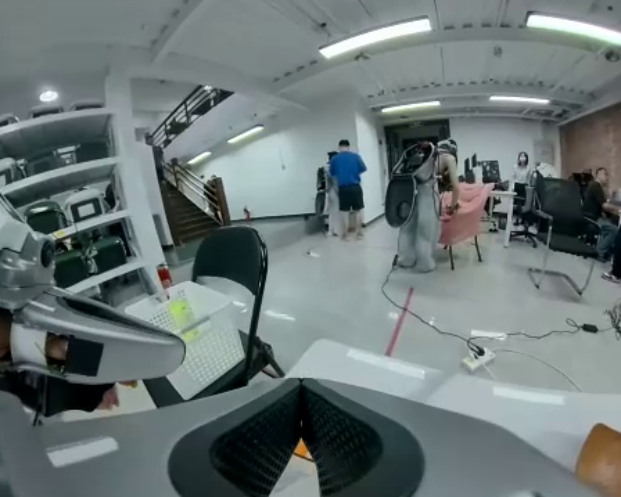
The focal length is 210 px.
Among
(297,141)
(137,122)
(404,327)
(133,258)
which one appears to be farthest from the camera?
(137,122)

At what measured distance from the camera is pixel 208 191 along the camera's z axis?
4816 millimetres

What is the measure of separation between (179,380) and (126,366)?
46.1 cm

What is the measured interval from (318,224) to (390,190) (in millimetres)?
2718

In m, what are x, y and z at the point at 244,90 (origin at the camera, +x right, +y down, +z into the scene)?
(-0.974, -2.451, 2.797)

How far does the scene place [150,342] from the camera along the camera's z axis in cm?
10.1

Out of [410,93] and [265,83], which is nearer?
[265,83]

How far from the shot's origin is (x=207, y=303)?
64.9cm

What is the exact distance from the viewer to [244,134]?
15.705ft

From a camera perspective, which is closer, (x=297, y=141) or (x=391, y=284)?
(x=391, y=284)

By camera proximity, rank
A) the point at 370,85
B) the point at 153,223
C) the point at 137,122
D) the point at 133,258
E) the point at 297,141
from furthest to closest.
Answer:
the point at 137,122
the point at 297,141
the point at 370,85
the point at 153,223
the point at 133,258

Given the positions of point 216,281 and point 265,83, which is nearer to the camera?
point 216,281

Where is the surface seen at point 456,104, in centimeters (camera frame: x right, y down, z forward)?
(311.3, -317.3, 362.1)

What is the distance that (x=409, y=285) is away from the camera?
1716 mm

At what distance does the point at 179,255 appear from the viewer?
324.2cm

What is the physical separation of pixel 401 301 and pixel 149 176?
4.33m

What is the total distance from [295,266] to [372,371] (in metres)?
2.17

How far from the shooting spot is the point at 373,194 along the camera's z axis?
473.6cm

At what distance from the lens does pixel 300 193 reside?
4.87m

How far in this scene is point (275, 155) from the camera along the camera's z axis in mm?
4897

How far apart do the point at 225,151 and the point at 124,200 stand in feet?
15.20

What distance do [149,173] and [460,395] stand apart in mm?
4623

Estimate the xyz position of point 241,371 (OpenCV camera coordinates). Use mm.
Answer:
(-202, 360, 534)
